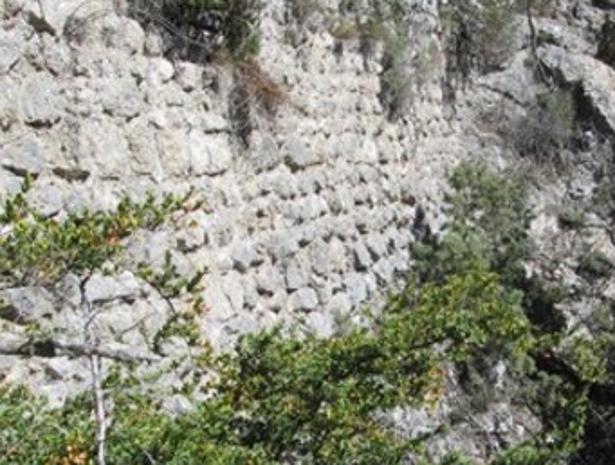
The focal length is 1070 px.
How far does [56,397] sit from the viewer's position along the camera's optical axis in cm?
425

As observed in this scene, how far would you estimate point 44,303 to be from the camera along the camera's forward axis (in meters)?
4.14

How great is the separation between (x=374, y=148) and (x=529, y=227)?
187cm

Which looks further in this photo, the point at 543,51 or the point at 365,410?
the point at 543,51

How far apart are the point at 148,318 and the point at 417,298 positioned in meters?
1.27

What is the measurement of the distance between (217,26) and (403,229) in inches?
106

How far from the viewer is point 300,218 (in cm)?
614

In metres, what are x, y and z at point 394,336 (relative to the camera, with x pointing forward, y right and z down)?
(3.36, 0.27, 0.33)

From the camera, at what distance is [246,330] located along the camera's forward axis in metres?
5.53

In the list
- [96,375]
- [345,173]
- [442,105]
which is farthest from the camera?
[442,105]

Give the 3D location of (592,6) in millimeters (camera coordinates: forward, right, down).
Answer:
(9608, 2582, -2057)

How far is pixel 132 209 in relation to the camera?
3.28 meters

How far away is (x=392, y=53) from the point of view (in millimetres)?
7184

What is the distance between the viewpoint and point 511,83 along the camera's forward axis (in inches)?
353

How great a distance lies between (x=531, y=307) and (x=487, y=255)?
593 millimetres

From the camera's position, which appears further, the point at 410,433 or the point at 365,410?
the point at 410,433

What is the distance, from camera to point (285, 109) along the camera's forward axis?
5.93 m

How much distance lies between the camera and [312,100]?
20.4 ft

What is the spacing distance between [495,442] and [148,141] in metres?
3.40

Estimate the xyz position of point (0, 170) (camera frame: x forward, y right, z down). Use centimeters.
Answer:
(420, -114, -23)

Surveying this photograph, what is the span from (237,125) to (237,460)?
9.06 feet

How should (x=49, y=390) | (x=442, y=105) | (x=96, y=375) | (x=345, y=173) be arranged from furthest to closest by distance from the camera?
(x=442, y=105)
(x=345, y=173)
(x=49, y=390)
(x=96, y=375)

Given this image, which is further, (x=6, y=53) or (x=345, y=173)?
(x=345, y=173)
